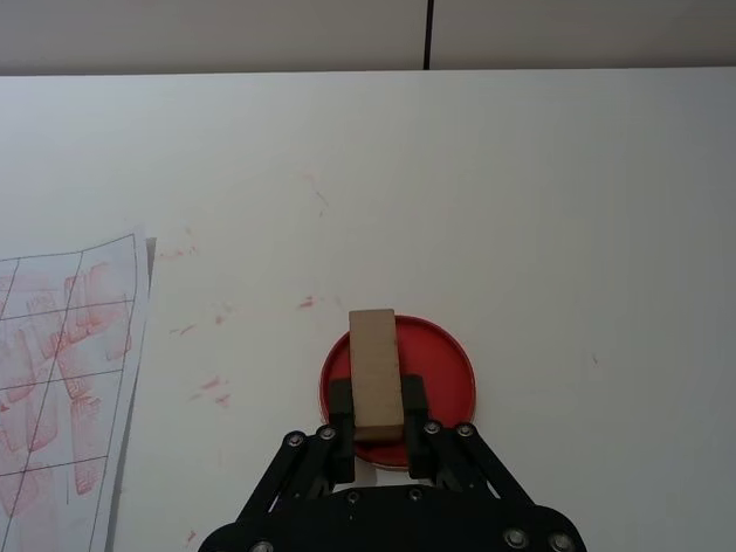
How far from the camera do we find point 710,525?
0.199 metres

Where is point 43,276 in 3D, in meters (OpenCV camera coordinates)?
(-0.183, 0.000, 0.257)

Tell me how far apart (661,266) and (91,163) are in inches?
14.17

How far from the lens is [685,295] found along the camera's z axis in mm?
250

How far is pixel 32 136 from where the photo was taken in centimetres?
31.8

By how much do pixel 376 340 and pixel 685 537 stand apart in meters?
0.157

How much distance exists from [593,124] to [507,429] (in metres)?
0.224

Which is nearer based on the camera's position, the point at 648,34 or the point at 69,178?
the point at 69,178

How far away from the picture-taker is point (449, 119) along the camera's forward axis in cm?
32.1

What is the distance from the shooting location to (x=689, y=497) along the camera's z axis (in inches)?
8.04

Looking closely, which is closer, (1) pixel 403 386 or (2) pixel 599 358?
(1) pixel 403 386

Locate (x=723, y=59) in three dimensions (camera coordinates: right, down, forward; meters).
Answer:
(0.290, -0.177, 0.375)

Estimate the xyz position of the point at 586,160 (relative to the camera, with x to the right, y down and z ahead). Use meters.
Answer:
(0.143, -0.075, 0.300)

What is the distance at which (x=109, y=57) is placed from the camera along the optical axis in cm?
37.9

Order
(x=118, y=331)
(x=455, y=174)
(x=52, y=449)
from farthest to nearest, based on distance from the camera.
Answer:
(x=455, y=174)
(x=118, y=331)
(x=52, y=449)

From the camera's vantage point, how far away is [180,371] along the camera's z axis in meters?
0.229

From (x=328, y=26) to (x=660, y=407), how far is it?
0.340 m

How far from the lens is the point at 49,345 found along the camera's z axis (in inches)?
9.25

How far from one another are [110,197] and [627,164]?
0.333m

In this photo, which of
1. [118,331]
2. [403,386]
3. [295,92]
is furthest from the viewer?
[295,92]

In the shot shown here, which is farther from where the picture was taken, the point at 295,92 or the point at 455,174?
the point at 295,92

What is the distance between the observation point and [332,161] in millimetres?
299

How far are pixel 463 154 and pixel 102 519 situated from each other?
27.8cm
